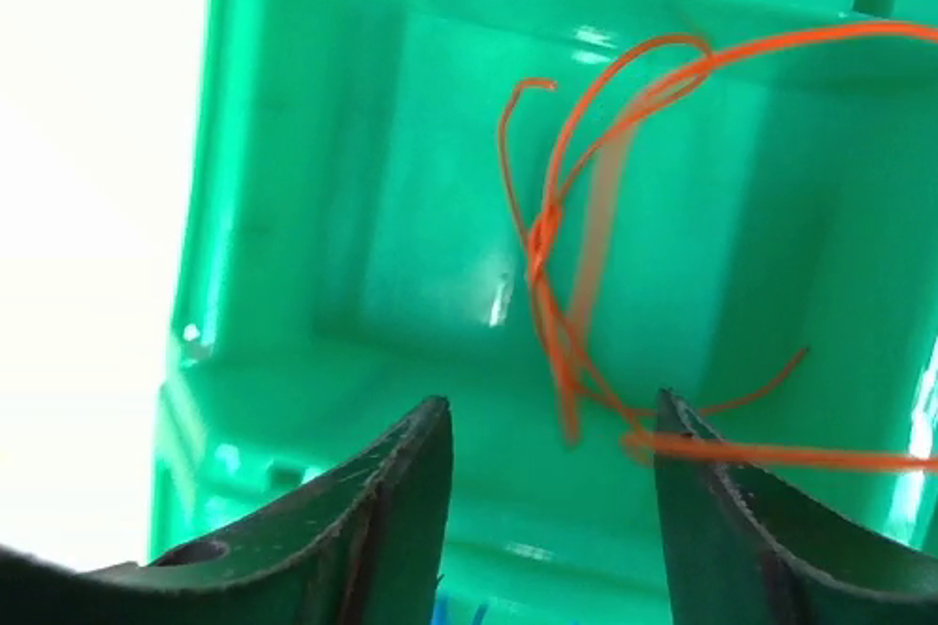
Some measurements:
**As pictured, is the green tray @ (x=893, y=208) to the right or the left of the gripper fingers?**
Right.

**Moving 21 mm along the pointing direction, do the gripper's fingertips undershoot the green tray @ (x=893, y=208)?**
Yes.

